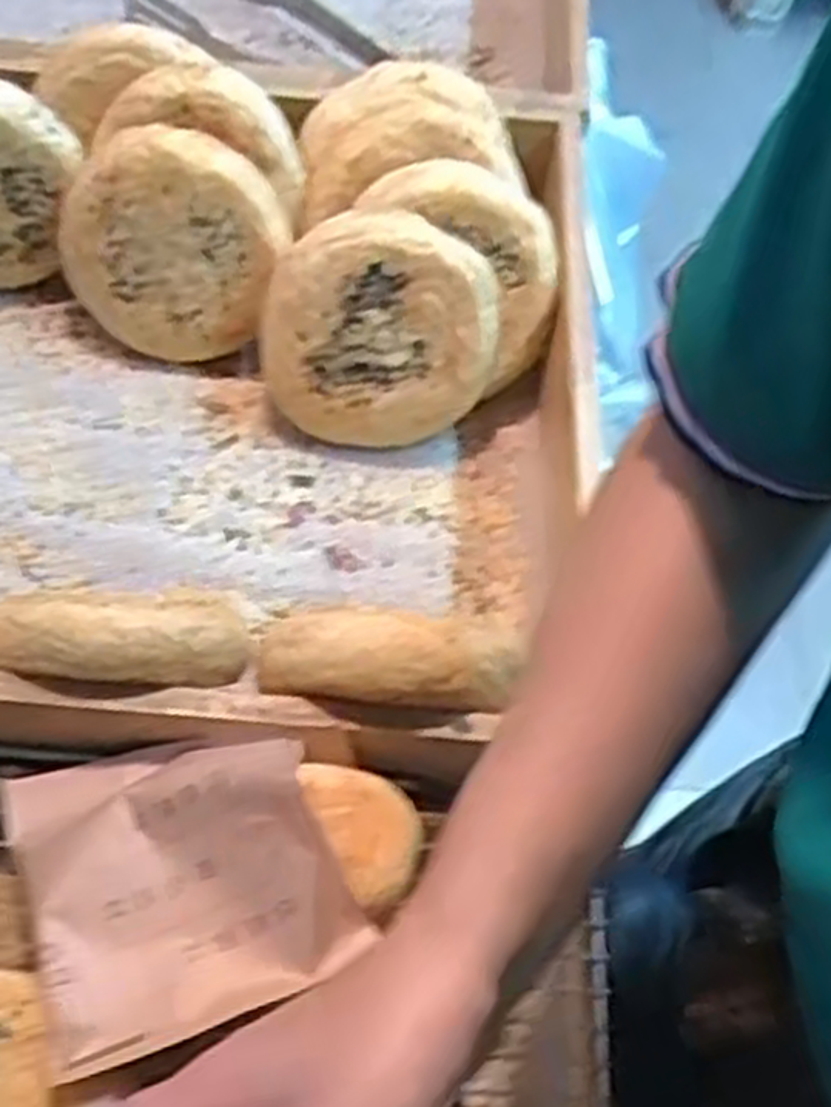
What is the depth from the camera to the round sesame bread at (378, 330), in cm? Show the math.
Opposite edges: (257, 330), (500, 330)
True span across the view ≈ 12.3 cm
Span in the image = 500 - 257 = 243 px
Focal length ≈ 1210 px
Distance from the camera = focal length · true span / span in the image = 1210 · 12.3 / 243 = 61.2 cm
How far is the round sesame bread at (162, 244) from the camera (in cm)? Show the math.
Opposite edges: (175, 127), (175, 364)
True span across the view ≈ 12.4 cm
Span in the image = 364 - 127 = 237 px
Distance from the camera = focal length · true span / span in the image = 1210 · 12.4 / 237 = 63.3 cm
